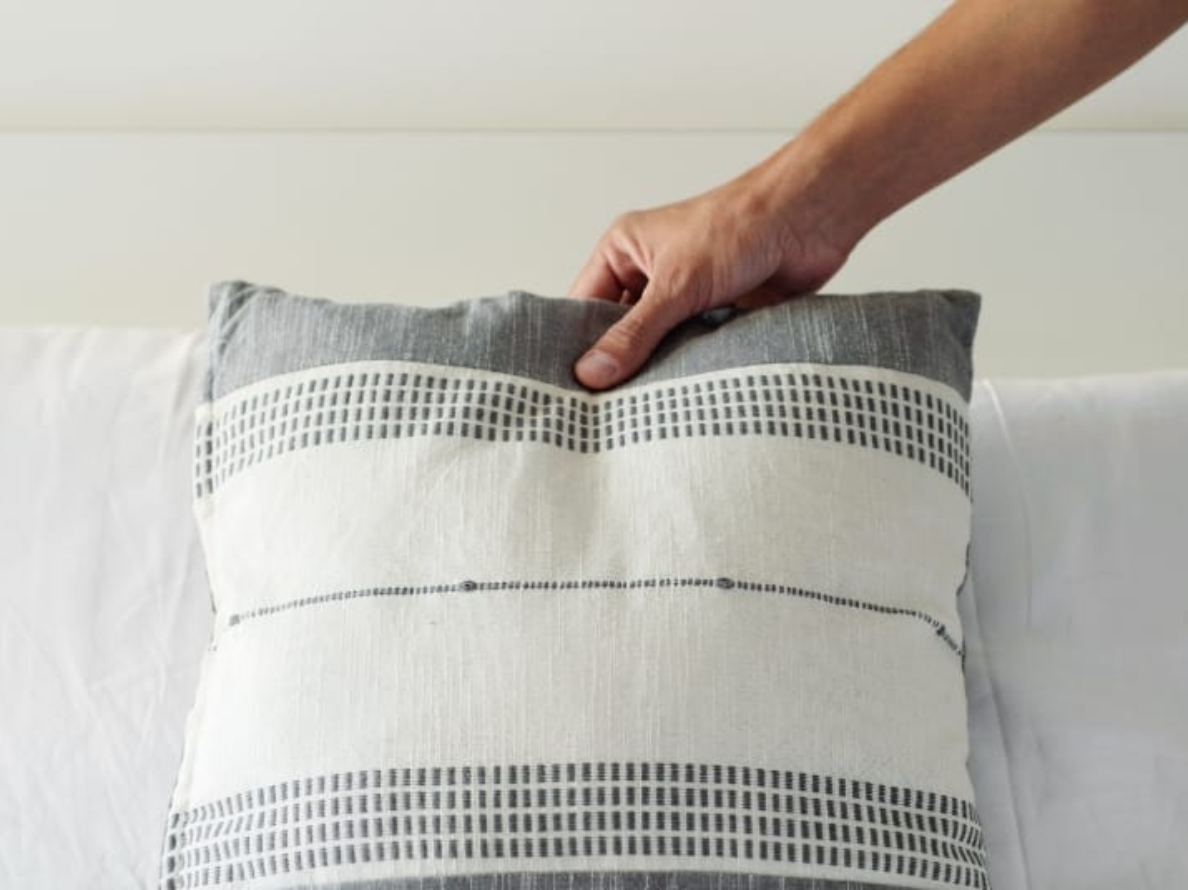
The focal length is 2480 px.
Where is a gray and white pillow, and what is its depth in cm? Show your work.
Pixel: (579, 606)
Opposite edges: (220, 620), (957, 586)
Span in pixels = sqrt((957 - 220)^2 + (620 - 586)^2) = 738 px
Real span: about 41.0 cm
Distance from the camera = focal length * real span / span in pixels = 2480 * 41.0 / 738 = 137.8 cm
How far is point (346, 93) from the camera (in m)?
2.04
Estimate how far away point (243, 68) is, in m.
2.02
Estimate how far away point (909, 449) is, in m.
1.44
